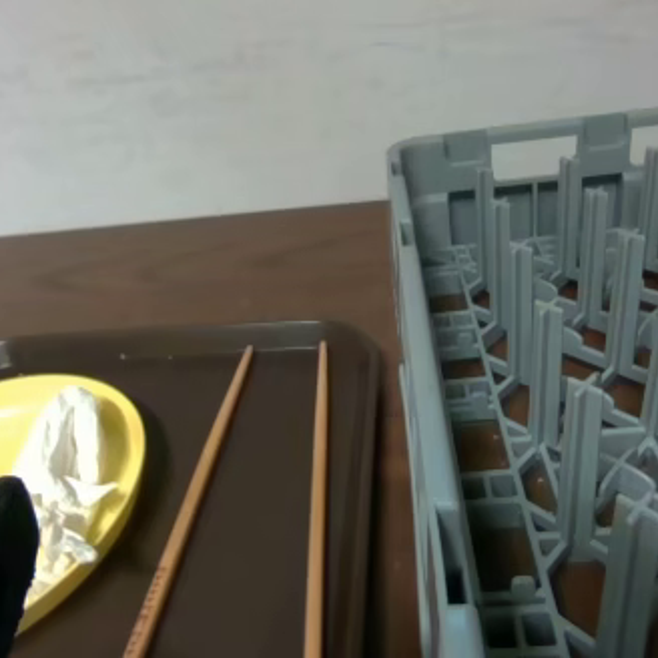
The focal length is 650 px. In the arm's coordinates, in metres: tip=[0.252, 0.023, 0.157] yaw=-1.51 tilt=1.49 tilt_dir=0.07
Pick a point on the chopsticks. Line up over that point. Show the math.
Chopsticks: pixel (209, 466)
Spot straight below the gripper: below the picture
Error right in the picture ≈ -0.094 m
Error up in the picture ≈ 0.182 m
Picture right, in the arm's axes = (cos(yaw), sin(yaw)) = (cos(-1.51), sin(-1.51)) = (0.061, -0.998)
Picture up, in the arm's axes = (-sin(yaw), cos(yaw)) = (0.998, 0.061)
Move = error right × picture right + error up × picture up = -0.094 × (0.061, -0.998) + 0.182 × (0.998, 0.061) = (0.176, 0.105) m
Target = tip + move = (0.252, 0.023) + (0.176, 0.105) = (0.428, 0.128) m
Length of the move = √(0.176² + 0.105²) = 0.205 m
Lined up already (within 0.02 m)? 0.205 ≥ 0.02, so no
